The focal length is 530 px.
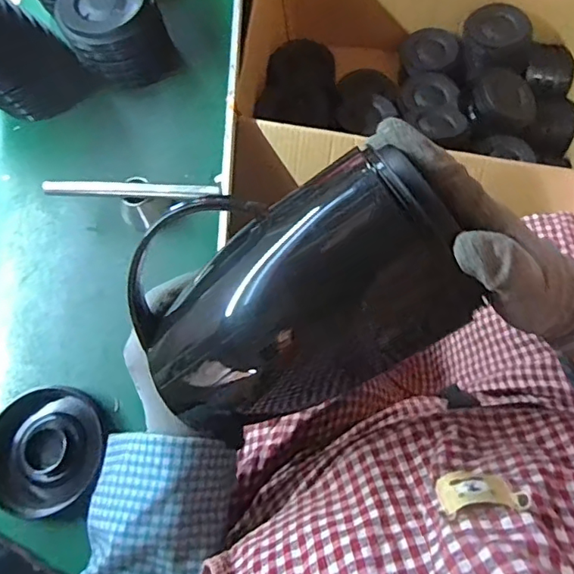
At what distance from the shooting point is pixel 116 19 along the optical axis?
0.64 m

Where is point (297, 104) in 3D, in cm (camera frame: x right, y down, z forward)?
(1.8, -32.4, 90.1)

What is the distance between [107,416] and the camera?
59.6cm

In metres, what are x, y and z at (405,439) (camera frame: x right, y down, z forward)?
(0.079, 0.098, 0.368)

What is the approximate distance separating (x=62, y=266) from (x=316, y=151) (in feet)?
1.18

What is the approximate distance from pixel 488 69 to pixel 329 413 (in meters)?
0.71

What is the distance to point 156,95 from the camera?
0.73 m

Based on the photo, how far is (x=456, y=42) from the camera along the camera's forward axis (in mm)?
1020

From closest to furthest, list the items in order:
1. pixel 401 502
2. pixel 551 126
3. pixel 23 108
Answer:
pixel 401 502 → pixel 23 108 → pixel 551 126

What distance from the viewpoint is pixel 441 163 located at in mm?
300

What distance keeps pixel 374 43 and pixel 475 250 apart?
100.1 cm

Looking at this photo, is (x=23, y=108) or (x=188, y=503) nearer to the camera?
(x=188, y=503)

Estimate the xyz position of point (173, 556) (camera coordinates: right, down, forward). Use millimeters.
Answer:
(-70, 165, 366)

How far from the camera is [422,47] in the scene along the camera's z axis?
1.06 meters

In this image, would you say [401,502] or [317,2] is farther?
[317,2]

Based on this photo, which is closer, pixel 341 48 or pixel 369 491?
pixel 369 491

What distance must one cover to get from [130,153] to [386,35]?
0.70 m

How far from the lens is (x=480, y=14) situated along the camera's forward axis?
96.3cm

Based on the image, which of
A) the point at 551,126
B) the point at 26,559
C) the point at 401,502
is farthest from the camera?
the point at 551,126

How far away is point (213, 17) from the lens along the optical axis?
2.504 feet

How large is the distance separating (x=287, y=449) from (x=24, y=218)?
43.6cm

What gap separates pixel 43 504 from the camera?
58.7 cm

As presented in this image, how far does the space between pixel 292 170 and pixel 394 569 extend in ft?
1.83
